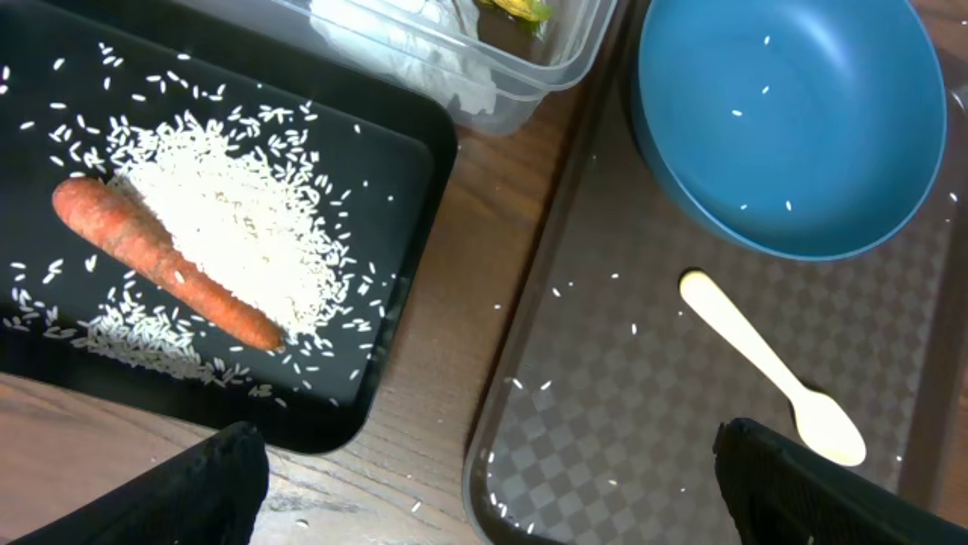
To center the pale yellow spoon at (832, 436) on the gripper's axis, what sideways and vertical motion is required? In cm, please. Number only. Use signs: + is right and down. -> 22.1, 15.9
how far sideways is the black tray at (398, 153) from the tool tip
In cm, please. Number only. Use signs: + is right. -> -5.2
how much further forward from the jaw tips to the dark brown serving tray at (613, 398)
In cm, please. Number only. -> 16.2
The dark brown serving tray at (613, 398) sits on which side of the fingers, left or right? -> right
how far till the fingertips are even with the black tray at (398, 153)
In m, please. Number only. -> 0.218
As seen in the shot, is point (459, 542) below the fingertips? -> yes
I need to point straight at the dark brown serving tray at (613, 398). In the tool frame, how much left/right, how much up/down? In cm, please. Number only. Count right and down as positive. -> 7.6, 12.6
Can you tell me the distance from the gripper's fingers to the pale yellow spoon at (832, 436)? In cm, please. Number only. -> 31.7
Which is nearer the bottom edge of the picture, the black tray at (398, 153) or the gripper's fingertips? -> the gripper's fingertips
